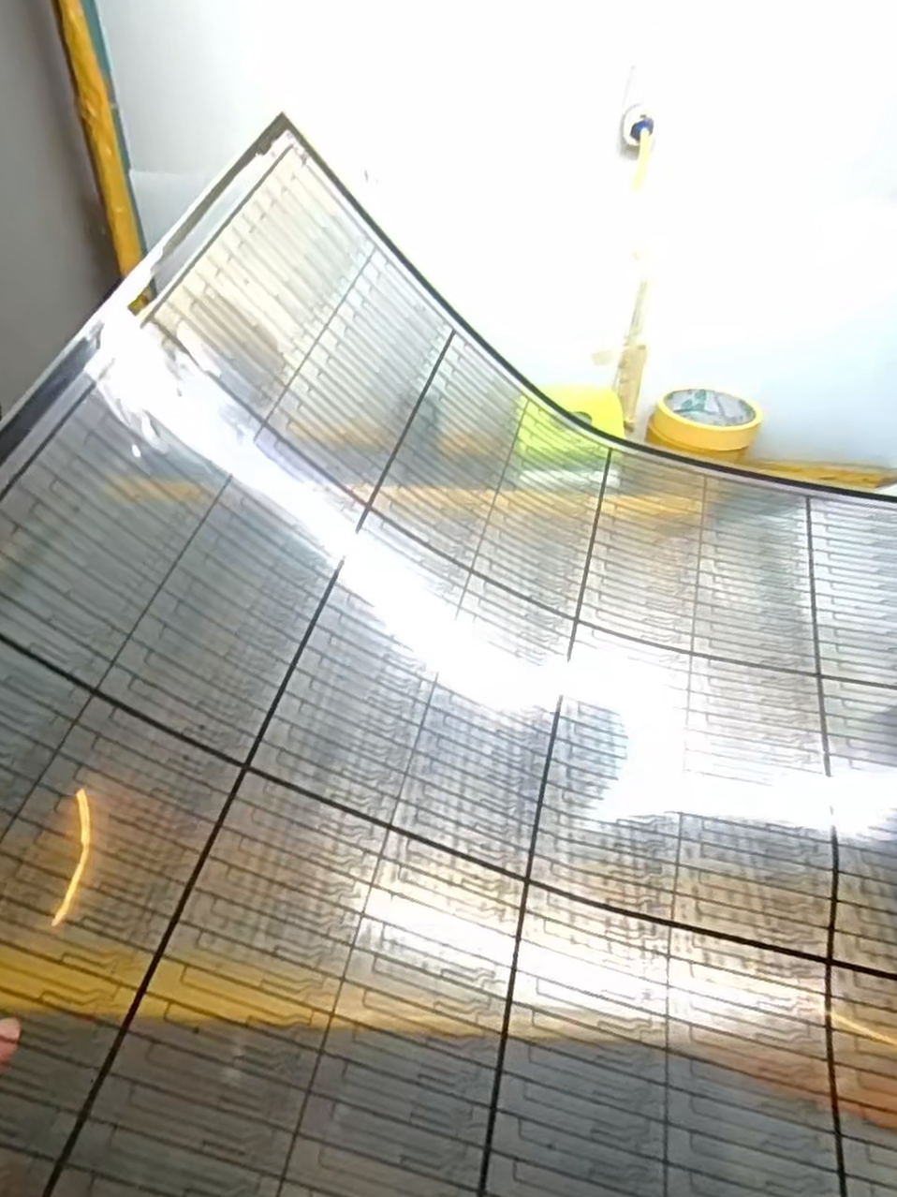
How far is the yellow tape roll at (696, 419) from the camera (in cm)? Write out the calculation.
Edge pixels: (652, 411), (758, 432)
Real size ≈ 10.1 cm
Apparent size = √((758 − 652)² + (432 − 411)²) = 108 px
Focal length ≈ 730 px
Distance = focal length × real size / apparent size = 730 × 10.1 / 108 = 68.3 cm
